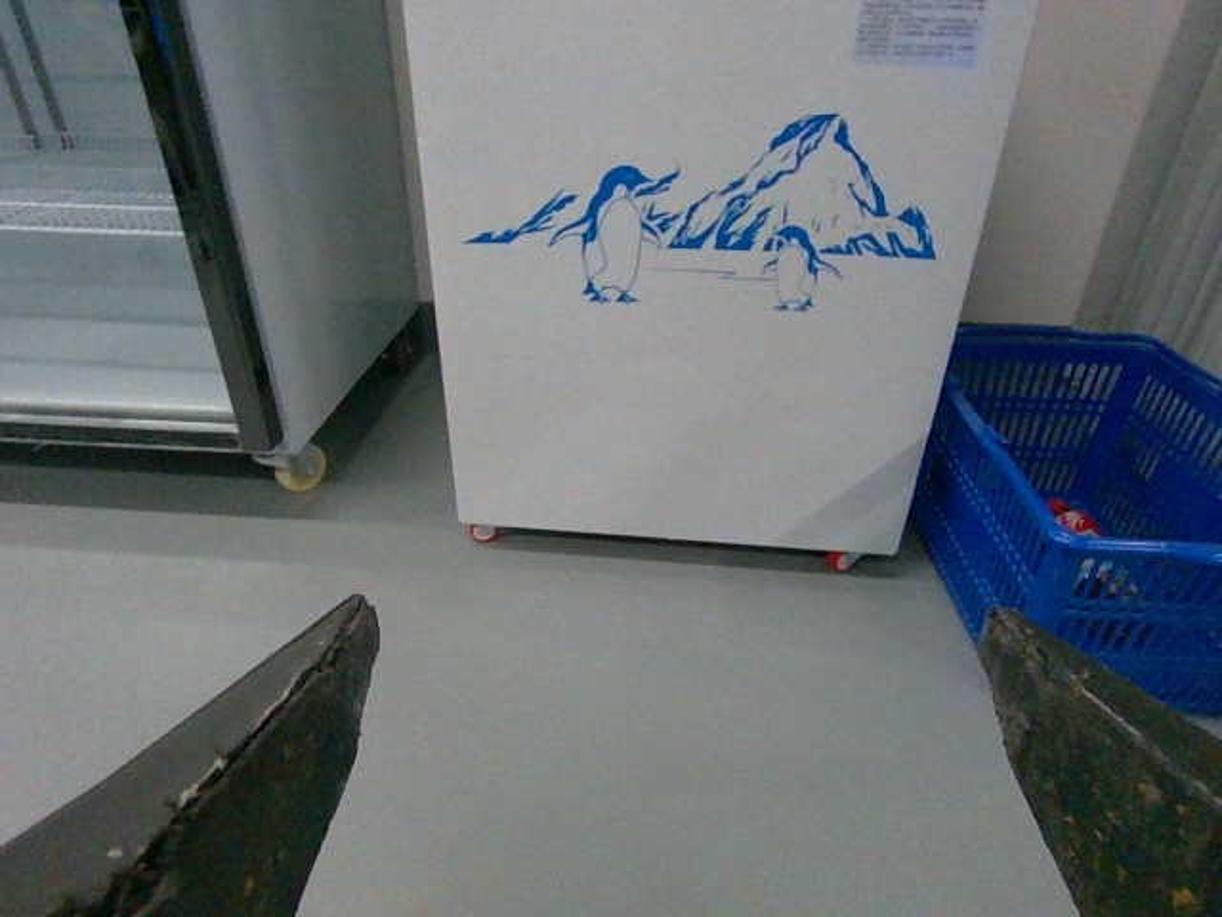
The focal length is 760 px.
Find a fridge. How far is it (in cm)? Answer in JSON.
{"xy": [707, 211], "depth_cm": 66.1}
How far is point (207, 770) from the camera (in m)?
0.067
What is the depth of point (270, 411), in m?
0.807
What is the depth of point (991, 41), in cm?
57.3
